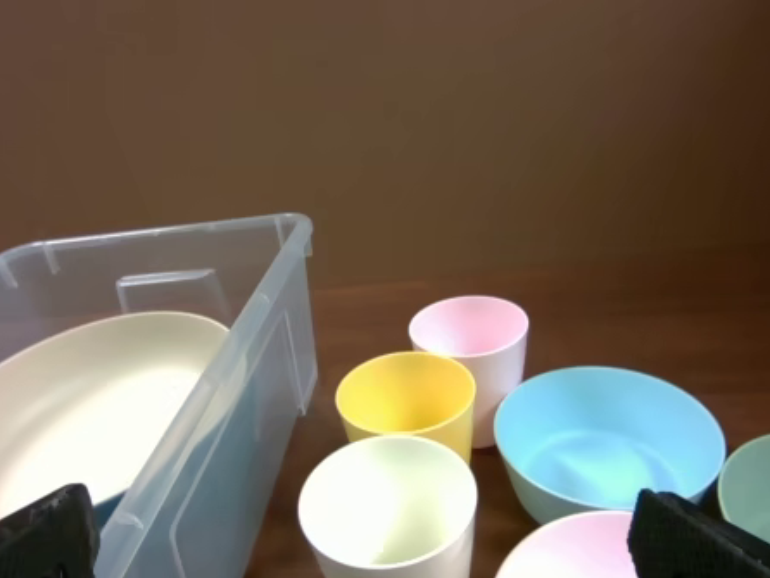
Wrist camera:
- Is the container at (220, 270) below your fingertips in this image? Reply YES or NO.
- NO.
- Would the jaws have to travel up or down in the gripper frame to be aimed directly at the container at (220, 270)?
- In gripper coordinates, pointing straight at the container at (220, 270) requires the gripper to move down.
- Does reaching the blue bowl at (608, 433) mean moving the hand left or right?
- Going by the photo, right.
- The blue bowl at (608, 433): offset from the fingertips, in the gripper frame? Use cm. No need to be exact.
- Go 15 cm right, 15 cm down and 22 cm forward.
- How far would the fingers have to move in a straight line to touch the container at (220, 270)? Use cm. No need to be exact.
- Around 39 cm to the container at (220, 270).
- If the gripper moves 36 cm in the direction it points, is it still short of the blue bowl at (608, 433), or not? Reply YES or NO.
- NO
